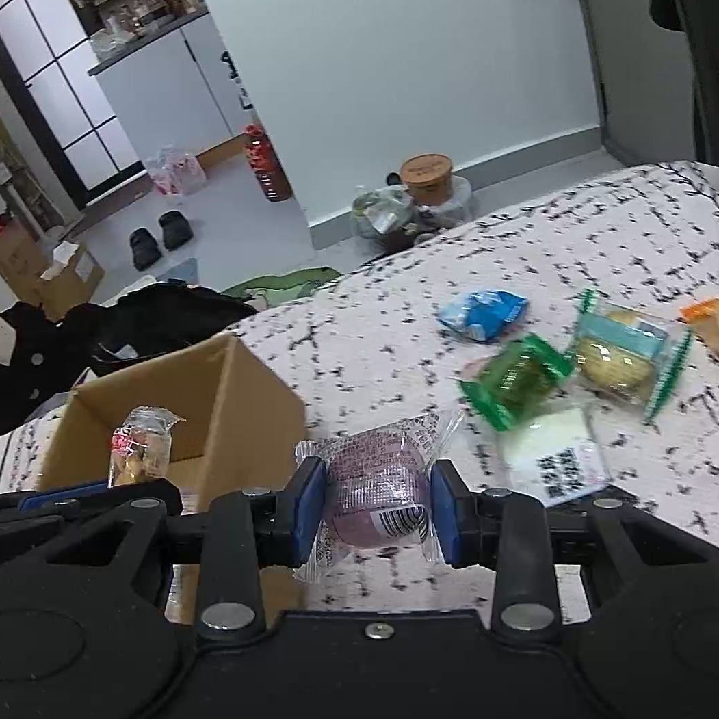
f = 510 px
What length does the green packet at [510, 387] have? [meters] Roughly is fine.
0.05 m
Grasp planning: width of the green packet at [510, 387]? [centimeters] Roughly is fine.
4 cm
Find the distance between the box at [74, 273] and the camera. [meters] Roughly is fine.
1.74 m
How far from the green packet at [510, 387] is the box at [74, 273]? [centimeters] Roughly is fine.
198 cm
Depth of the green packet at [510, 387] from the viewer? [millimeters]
265 mm
